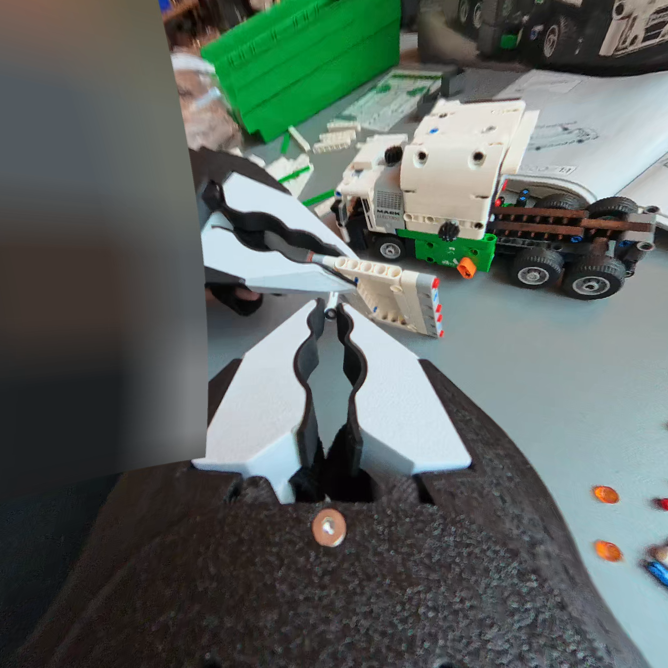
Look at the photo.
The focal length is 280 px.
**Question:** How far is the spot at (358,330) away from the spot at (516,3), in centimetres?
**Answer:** about 46.7 cm

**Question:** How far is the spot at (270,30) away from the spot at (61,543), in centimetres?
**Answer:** about 76.4 cm

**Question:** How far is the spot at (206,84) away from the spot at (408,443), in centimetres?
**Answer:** about 58.3 cm

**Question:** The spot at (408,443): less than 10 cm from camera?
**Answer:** yes

